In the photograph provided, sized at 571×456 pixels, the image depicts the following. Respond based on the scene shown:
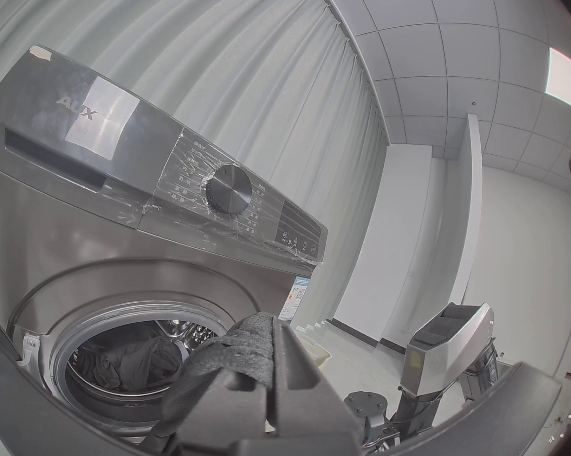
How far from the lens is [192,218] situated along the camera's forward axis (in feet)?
0.631

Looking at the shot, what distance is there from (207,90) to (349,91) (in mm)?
1488

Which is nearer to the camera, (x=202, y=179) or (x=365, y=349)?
(x=202, y=179)

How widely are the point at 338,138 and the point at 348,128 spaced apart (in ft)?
0.794

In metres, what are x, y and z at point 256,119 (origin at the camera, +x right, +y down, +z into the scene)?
(-0.140, -0.554, 0.835)

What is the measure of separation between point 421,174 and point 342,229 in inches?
70.05

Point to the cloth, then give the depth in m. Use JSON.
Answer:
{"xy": [231, 355], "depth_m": 0.058}

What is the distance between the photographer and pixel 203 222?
0.668 feet

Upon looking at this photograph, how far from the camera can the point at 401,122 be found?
88.61 inches

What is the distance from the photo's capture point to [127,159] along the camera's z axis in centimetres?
12.6

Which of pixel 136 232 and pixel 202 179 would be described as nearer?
pixel 136 232

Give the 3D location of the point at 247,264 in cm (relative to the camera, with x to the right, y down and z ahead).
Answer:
(-5.8, 5.7, 27.6)

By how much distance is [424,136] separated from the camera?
88.54 inches

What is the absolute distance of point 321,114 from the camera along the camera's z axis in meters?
1.218

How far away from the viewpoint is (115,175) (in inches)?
4.69

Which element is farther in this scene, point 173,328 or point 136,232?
point 173,328

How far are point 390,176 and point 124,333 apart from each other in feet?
10.652

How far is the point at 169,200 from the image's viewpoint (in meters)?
0.164
